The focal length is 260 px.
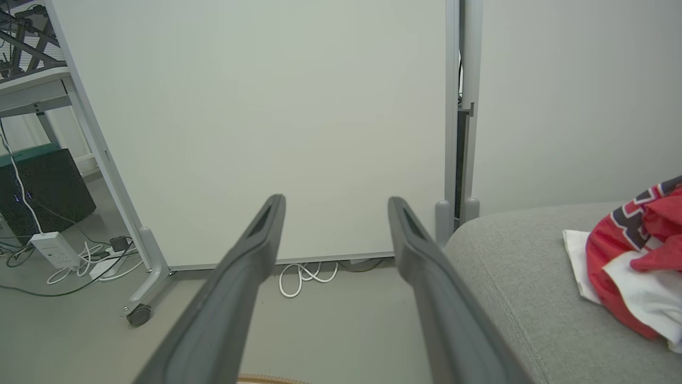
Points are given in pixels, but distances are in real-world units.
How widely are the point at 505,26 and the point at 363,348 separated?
2.689 feet

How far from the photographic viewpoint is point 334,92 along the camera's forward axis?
2.128ft

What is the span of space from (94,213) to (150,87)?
1730 mm

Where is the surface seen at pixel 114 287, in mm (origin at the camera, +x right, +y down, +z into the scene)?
(-866, 370, 977)

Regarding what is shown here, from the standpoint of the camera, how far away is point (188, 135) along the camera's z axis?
72.2 cm

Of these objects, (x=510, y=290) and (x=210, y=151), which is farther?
(x=210, y=151)

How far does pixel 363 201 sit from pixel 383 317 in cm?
32.4

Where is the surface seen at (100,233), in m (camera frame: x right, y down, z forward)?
(-1.379, 0.242, 1.464)

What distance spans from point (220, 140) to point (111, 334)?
2.258ft

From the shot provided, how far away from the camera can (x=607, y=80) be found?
58.3 centimetres

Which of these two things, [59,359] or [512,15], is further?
[59,359]

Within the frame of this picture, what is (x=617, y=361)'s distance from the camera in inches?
7.88

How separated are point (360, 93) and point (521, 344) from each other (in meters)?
0.573

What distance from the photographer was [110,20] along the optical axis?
2.018 feet

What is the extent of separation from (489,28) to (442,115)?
0.691 feet

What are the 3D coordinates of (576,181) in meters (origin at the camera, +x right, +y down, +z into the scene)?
(0.656, -0.029, 0.693)

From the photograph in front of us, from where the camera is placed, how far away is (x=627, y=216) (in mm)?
251

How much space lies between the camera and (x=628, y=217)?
0.820 feet

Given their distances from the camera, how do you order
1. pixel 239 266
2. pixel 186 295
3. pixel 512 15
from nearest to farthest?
pixel 239 266 < pixel 512 15 < pixel 186 295

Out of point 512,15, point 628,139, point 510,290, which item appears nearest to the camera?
point 510,290

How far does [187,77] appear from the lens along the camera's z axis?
659 mm

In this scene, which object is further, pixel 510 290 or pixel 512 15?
pixel 512 15

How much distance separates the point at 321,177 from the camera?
74.3 centimetres
